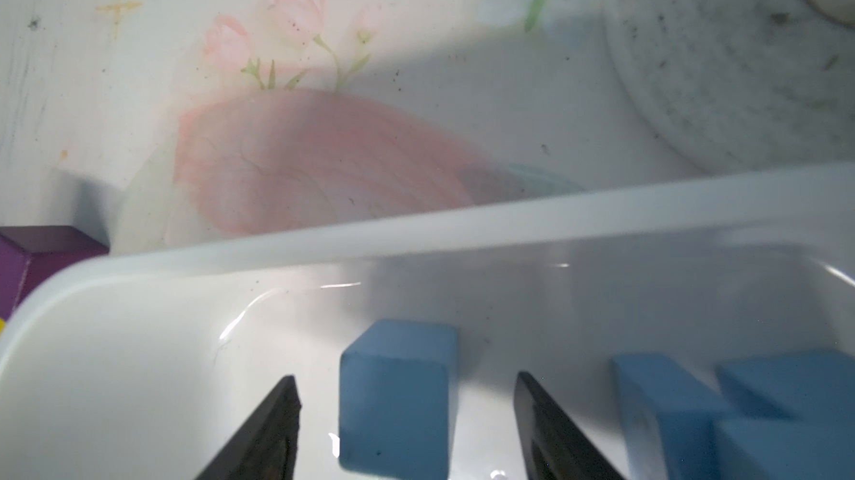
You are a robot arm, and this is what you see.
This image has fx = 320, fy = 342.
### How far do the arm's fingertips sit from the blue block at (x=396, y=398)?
About 0.013m.

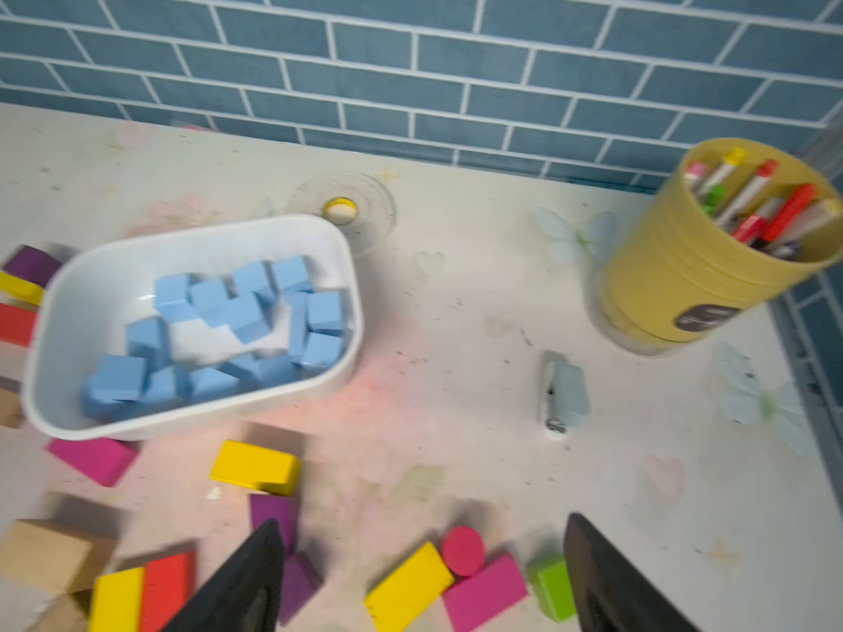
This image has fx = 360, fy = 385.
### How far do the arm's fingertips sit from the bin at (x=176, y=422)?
About 0.254m.

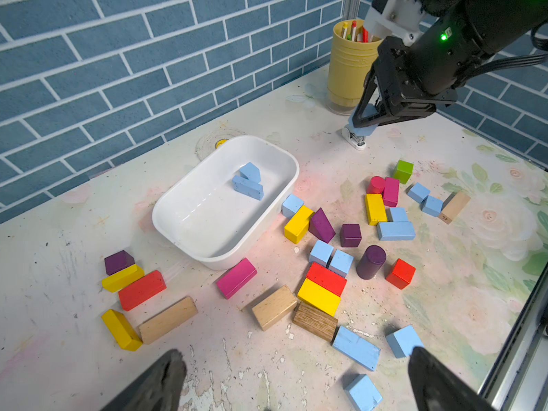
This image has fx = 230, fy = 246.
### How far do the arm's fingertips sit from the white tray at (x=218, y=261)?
About 0.253m.

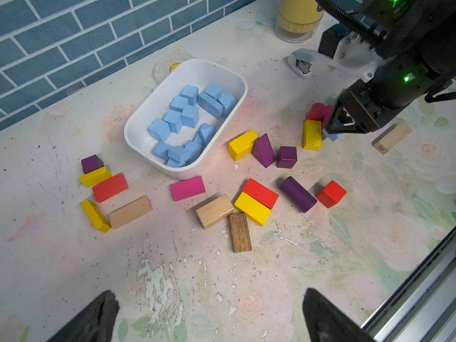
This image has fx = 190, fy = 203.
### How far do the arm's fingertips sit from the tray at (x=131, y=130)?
About 0.336m.

